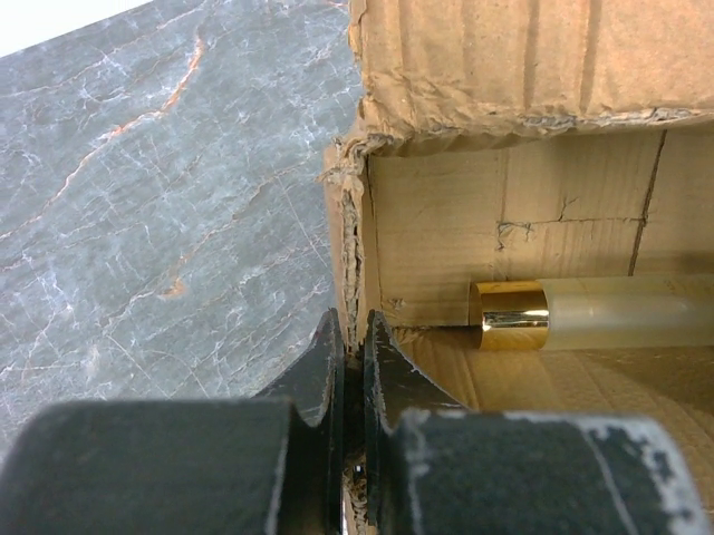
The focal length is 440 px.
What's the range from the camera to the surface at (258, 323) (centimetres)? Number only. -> 31.2
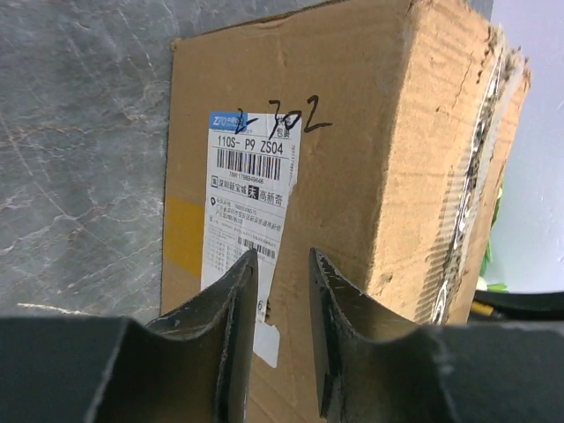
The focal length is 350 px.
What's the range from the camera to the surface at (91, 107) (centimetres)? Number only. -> 20.6
